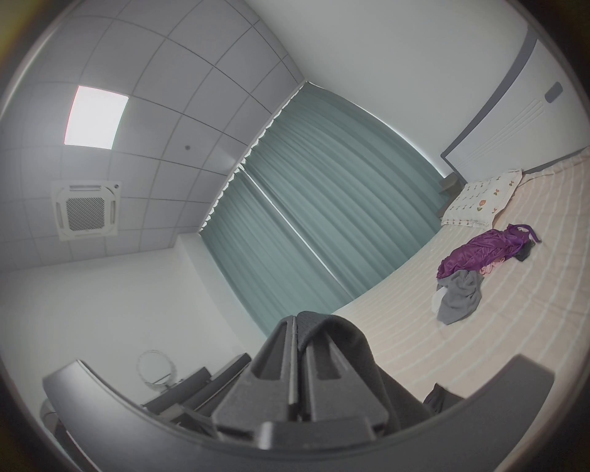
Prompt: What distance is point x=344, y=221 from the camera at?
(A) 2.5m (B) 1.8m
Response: (B)

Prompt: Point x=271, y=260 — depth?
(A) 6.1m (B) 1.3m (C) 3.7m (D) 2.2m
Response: (D)

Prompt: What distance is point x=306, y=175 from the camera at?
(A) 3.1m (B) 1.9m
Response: (B)

